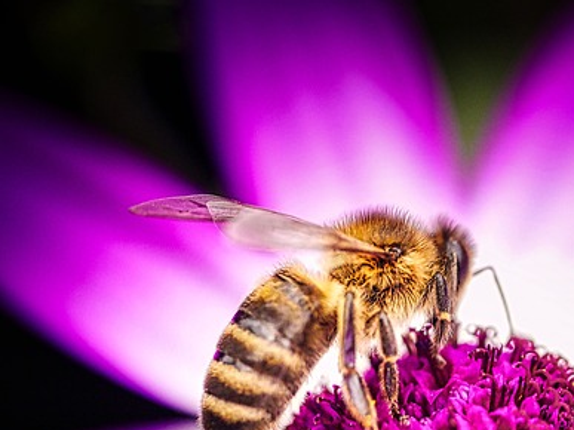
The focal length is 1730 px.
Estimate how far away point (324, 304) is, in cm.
7.0
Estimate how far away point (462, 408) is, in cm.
7.3
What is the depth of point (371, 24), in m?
0.091
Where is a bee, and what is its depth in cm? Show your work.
Position in the image: (321, 310)
Endpoints: (205, 378), (466, 233)
Size in pixels = √((466 − 205)² + (378 − 233)²) = 299 px
True size ≈ 1.2 cm
Distance = focal length × true size / size in pixels = 1730 × 1.2 / 299 = 6.9 cm
